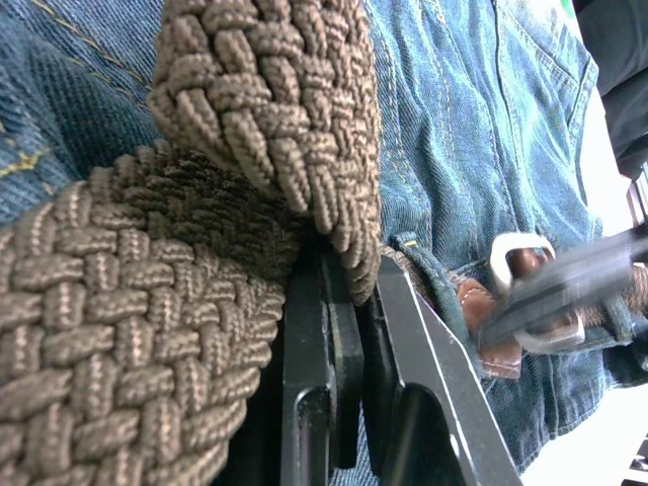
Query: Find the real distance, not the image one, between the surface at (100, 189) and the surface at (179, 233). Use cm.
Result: 1.3cm
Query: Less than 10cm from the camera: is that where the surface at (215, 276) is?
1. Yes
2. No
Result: 1
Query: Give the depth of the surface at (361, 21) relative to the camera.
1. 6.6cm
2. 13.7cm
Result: 1
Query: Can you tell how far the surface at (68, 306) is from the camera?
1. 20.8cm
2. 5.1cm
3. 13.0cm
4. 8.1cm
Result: 2
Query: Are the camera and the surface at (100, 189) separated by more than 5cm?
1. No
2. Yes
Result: 2
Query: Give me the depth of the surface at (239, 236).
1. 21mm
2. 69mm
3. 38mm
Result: 2
